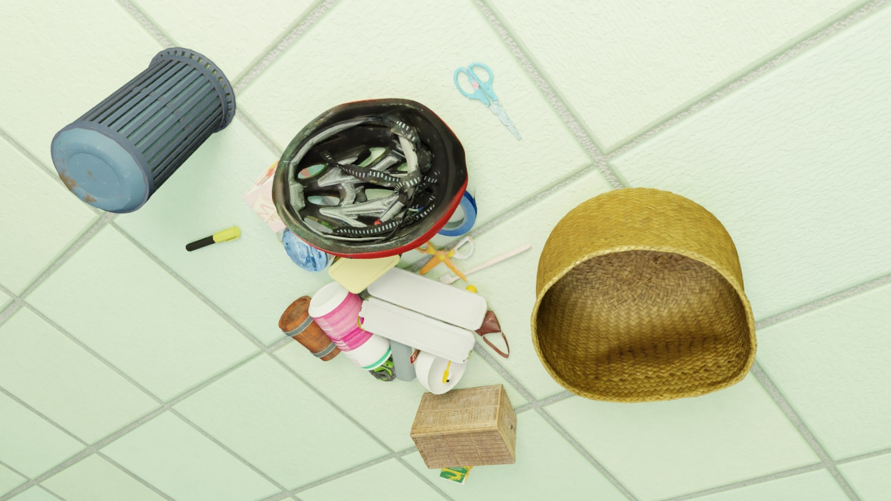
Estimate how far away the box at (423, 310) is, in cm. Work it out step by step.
Edge pixels: (367, 287), (481, 326)
Physical size ~ 20.6 cm
Size in the image = sqrt((481 - 367)**2 + (326 - 287)**2) = 120 px
Focal length ~ 640 px
Depth = focal length * physical size / size in the image = 640 * 20.6 / 120 = 109.9 cm
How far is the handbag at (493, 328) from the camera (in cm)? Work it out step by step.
Edge pixels: (489, 309), (506, 358)
Physical size ~ 9.4 cm
Size in the image = sqrt((506 - 489)**2 + (358 - 309)**2) = 52 px
Depth = focal length * physical size / size in the image = 640 * 9.4 / 52 = 115.7 cm
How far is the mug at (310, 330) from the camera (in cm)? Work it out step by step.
Edge pixels: (295, 300), (328, 360)
Physical size ~ 13.2 cm
Size in the image = sqrt((328 - 295)**2 + (360 - 300)**2) = 68 px
Depth = focal length * physical size / size in the image = 640 * 13.2 / 68 = 124.2 cm
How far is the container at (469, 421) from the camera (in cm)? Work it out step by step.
Edge pixels: (411, 427), (516, 427)
Physical size ~ 20.9 cm
Size in the image = 516 - 411 = 105 px
Depth = focal length * physical size / size in the image = 640 * 20.9 / 105 = 127.4 cm
